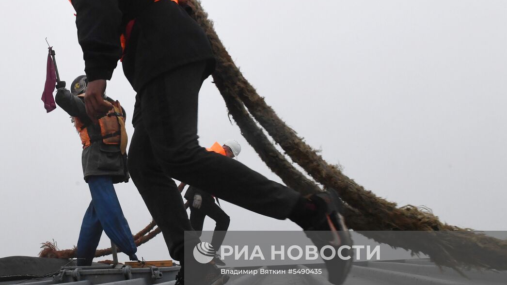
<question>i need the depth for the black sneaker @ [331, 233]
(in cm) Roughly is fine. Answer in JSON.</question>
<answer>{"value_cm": 268}</answer>
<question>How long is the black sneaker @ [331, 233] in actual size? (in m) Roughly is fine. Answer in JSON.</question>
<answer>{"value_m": 0.32}</answer>
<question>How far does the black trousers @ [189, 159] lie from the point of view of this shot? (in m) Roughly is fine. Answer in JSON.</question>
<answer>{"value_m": 2.82}</answer>
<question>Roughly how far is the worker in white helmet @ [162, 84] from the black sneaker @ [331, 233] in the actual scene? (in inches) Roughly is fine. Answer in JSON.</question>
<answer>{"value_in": 31}</answer>
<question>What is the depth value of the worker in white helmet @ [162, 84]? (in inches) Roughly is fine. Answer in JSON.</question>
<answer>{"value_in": 113}</answer>
